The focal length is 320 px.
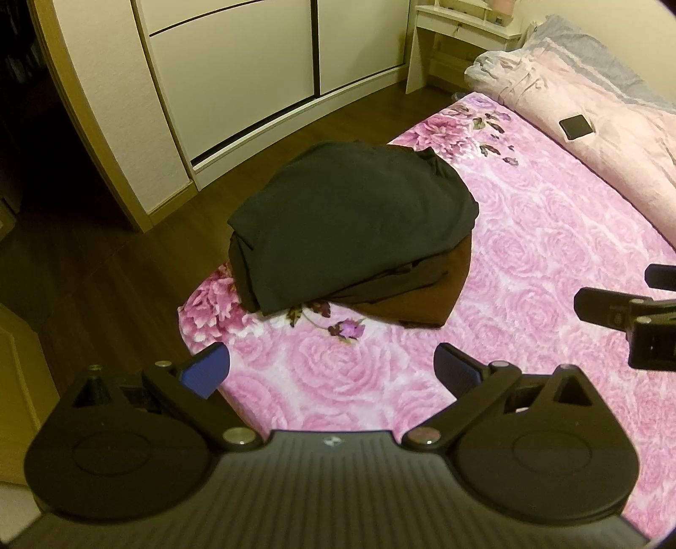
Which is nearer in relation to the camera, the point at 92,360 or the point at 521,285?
the point at 521,285

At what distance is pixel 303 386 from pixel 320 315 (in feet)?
0.358

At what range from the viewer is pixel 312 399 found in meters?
0.407

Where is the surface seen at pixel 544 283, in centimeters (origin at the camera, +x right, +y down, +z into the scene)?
(39.1, 2.2, 49.6)

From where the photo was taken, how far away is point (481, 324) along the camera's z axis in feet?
1.492

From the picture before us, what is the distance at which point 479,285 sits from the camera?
19.40 inches

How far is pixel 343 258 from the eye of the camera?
450mm

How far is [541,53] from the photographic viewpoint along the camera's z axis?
0.839 metres

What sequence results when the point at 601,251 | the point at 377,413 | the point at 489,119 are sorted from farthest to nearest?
the point at 489,119 > the point at 601,251 > the point at 377,413

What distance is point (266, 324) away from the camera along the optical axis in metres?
0.462

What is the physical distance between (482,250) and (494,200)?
151mm

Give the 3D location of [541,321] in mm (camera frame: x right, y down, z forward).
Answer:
(355, 86, 457)

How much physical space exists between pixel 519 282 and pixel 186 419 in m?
0.567

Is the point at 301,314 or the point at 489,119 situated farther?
the point at 489,119

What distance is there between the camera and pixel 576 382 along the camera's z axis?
0.232ft

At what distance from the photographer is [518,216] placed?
0.579m

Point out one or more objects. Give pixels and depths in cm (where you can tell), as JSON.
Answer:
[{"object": "pink rose cover", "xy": [527, 253], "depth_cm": 53.1}, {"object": "dark wood floor", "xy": [84, 261]}, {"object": "small black phone-like slab", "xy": [575, 125], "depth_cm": 69.8}]

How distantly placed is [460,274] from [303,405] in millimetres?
309
